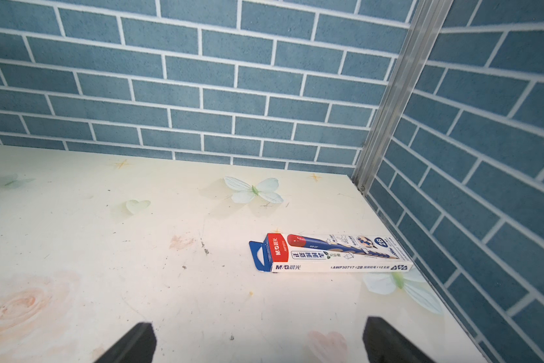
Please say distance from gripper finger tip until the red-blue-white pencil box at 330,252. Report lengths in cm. 21.0 cm
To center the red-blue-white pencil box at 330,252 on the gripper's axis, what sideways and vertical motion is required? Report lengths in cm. 9.6 cm right, then 8.9 cm down
